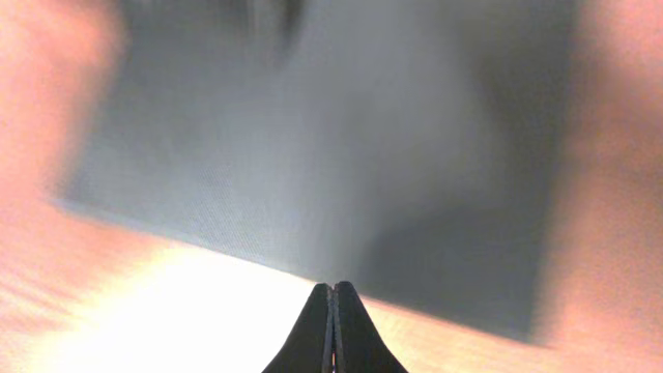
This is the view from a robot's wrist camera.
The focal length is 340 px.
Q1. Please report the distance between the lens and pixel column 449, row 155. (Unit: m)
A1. 0.217

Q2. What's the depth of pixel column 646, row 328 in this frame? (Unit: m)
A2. 0.197

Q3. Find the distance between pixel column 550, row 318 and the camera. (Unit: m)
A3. 0.202

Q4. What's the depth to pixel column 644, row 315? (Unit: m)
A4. 0.198

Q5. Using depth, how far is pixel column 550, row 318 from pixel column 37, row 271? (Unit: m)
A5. 0.334

